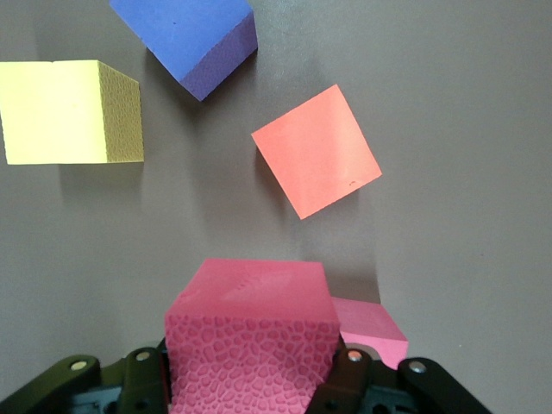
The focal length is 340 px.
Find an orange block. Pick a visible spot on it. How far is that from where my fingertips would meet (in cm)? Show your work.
Where the fingertips would meet: at (257, 337), depth ≈ 16.4 cm
Orange block: at (315, 150), depth ≈ 20.5 cm
Ahead = object depth - fingertip depth = 20.5 - 16.4 = 4.1 cm
Right of the fingertips ≈ 3.3 cm
Down from the fingertips ≈ -9.9 cm
Total distance = √(ahead² + right² + down²) = √(4.1² + 3.3² + (-9.9)²) = 11.2 cm
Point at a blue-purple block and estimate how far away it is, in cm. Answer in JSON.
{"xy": [200, 39], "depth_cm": 19.4}
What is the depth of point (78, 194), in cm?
26.7
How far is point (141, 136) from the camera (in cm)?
25.8
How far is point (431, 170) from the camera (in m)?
0.267
